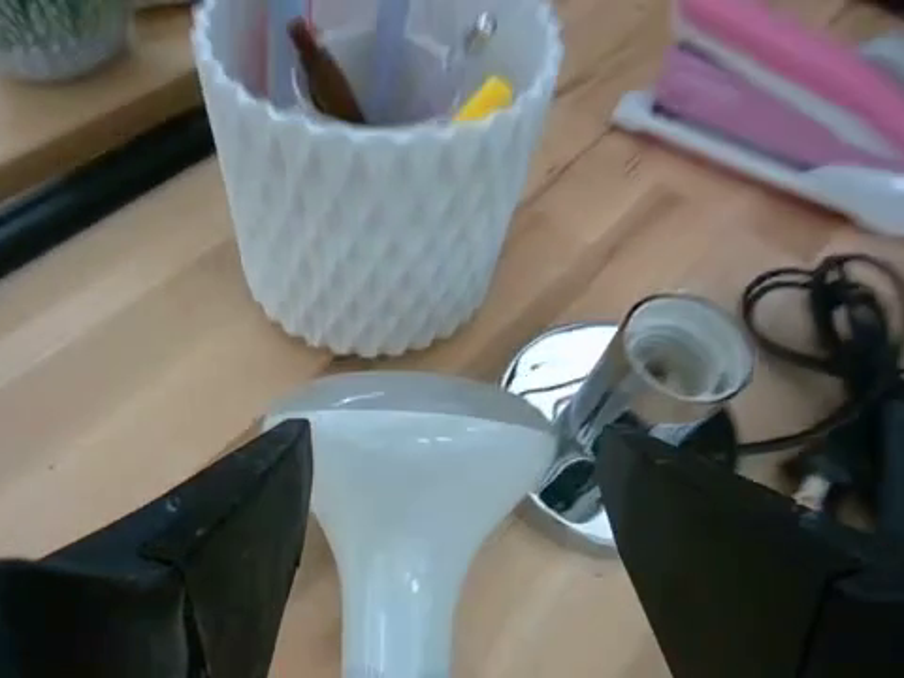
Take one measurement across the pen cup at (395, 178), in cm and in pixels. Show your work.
Physical span ≈ 10.3 cm
Opposite edges: (223, 178), (526, 178)
Apparent span = 526 - 223 = 303 px
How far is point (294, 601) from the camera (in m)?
0.217
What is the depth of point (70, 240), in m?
0.300
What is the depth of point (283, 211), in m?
0.197
